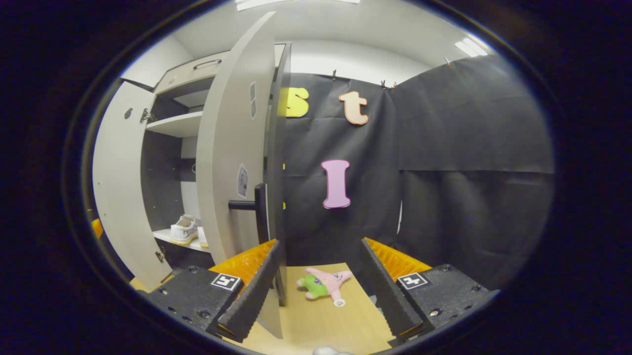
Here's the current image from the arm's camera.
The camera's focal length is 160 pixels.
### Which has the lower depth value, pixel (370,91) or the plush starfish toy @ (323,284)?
the plush starfish toy @ (323,284)

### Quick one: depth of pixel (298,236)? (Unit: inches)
36.5 inches

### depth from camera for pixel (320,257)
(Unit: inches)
37.5 inches

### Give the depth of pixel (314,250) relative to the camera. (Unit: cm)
94.2 centimetres

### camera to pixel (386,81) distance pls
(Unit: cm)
90.2 centimetres

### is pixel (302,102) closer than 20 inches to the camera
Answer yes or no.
no

